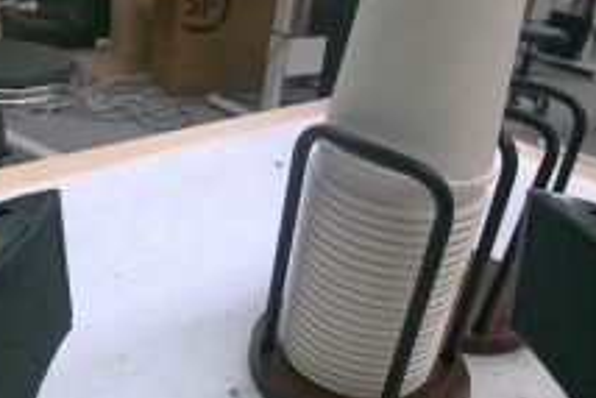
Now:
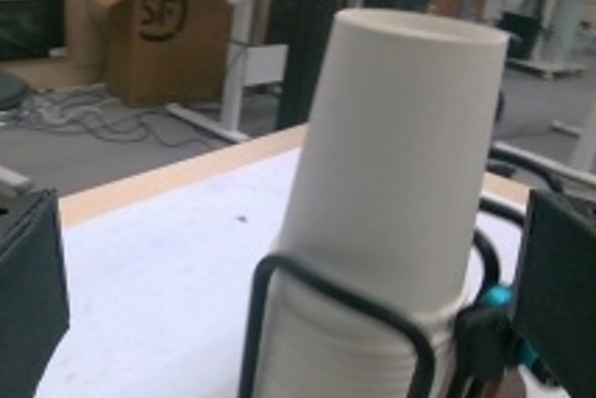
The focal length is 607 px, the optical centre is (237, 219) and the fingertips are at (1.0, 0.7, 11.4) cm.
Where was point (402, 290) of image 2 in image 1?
[435, 157]
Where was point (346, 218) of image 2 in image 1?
[386, 92]
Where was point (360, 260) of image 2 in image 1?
[398, 129]
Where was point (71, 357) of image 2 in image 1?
[117, 260]
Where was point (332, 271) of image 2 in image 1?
[370, 137]
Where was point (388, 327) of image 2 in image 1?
[419, 183]
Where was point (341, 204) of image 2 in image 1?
[382, 80]
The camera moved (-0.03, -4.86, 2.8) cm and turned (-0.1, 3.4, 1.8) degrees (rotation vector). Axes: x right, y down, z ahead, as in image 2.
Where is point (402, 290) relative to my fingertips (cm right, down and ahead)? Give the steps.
In image 1: (435, 157)
Lens distortion: small
Without the rotation = (435, 157) rotated by (0.1, -3.4, -1.8) degrees = (394, 151)
Parallax in y = 151 - 290 = -139 px
Pixels from centre = 151 - 219 = -68 px
Depth = (focal length * move down - pixels from centre * move ahead) / parallax = (607 * (-4.86) - (-68) * 2.8) / (-139) = (-2950.02 - (-190.4)) / (-139) = -2759.62 / (-139) = 19.9 cm
Right of the camera = (x - centre x) * depth / focal length = (402 - 237) * 19.9 / 607 = 5.4 cm
Down from the camera = (y - centre y) * depth / focal length = (290 - 219) * 19.9 / 607 = 2.3 cm
Offset = (right, down, depth) - fingertips = (5.4, 2.3, 19.9) - (1.0, 0.7, 11.4) = (4.4, 1.6, 8.5) cm
Would the fingertips close on that exact spot? no
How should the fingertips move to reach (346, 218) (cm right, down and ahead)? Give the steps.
In image 1: (386, 92)
Lens distortion: small
Without the rotation = (386, 92) rotated by (0.1, -3.4, -1.8) degrees = (344, 88)
Parallax in y = 88 - 218 = -130 px
Pixels from centre = 88 - 219 = -131 px
Depth = (focal length * move down - pixels from centre * move ahead) / parallax = (607 * (-4.86) - (-131) * 2.8) / (-130) = (-2950.02 - (-366.8)) / (-130) = -2583.22 / (-130) = 19.9 cm
Right of the camera = (x - centre x) * depth / focal length = (346 - 237) * 19.9 / 607 = 3.6 cm
Down from the camera = (y - centre y) * depth / focal length = (218 - 219) * 19.9 / 607 = 0.0 cm
Offset = (right, down, depth) - fingertips = (3.6, 0.0, 19.9) - (1.0, 0.7, 11.4) = (2.6, -0.7, 8.5) cm
Would the fingertips close on that exact spot? no
